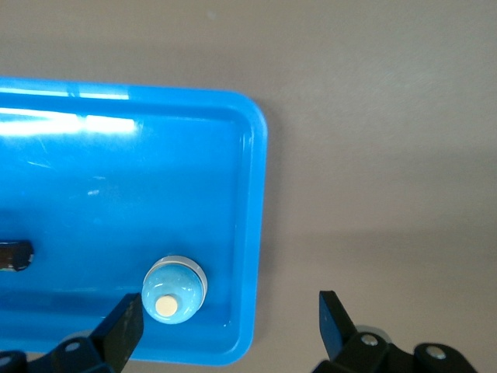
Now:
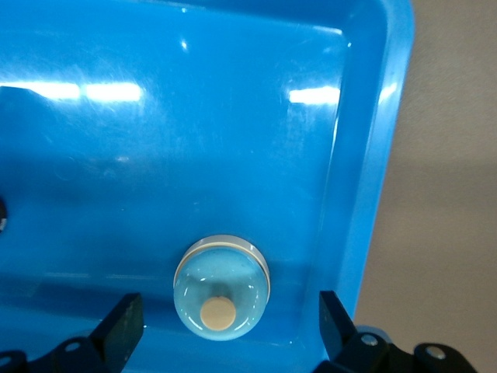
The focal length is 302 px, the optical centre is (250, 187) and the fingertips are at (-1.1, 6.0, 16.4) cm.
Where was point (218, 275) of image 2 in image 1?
[167, 281]
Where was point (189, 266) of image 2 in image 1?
[150, 277]
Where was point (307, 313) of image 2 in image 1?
[235, 304]
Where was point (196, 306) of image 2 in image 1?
[153, 302]
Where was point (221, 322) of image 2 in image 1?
[169, 311]
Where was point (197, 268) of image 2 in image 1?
[155, 278]
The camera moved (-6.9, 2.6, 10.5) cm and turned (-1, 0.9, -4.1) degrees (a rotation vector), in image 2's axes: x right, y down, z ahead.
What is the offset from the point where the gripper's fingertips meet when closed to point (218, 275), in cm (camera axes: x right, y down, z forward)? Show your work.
Match in image 1: (167, 281)
Lens distortion: small
Without the rotation = (167, 281) rotated by (1, -0.9, 4.1) degrees = (156, 269)
Parallax in x = 156 - 218 = -62 px
Pixels from centre = 156 - 250 = -94 px
Depth = (focal length · move right - pixels from centre · move ahead) / parallax = (302 · (-6.9) - (-94) · 10.5) / (-62) = (-2083.8 - (-987)) / (-62) = -1096.8 / (-62) = 17.7 cm
Right of the camera = (x - centre x) · depth / focal length = (218 - 250) · 17.7 / 302 = -1.9 cm
Down from the camera = (y - centre y) · depth / focal length = (275 - 187) · 17.7 / 302 = 5.2 cm
Offset = (right, down, depth) - fingertips = (-1.9, 5.2, 17.7) - (-1.1, 6.0, 16.4) = (-0.8, -0.8, 1.3) cm
Between the fingers? maybe
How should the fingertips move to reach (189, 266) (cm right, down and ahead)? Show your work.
Match in image 1: (150, 277)
Lens distortion: small
Without the rotation = (150, 277) rotated by (1, -0.9, 4.1) degrees = (139, 264)
Parallax in x = 139 - 189 = -50 px
Pixels from centre = 139 - 250 = -111 px
Depth = (focal length · move right - pixels from centre · move ahead) / parallax = (302 · (-6.9) - (-111) · 10.5) / (-50) = (-2083.8 - (-1165.5)) / (-50) = -918.3 / (-50) = 18.4 cm
Right of the camera = (x - centre x) · depth / focal length = (189 - 250) · 18.4 / 302 = -3.7 cm
Down from the camera = (y - centre y) · depth / focal length = (266 - 187) · 18.4 / 302 = 4.8 cm
Offset = (right, down, depth) - fingertips = (-3.7, 4.8, 18.4) - (-1.1, 6.0, 16.4) = (-2.6, -1.2, 2.0) cm
Between the fingers? no
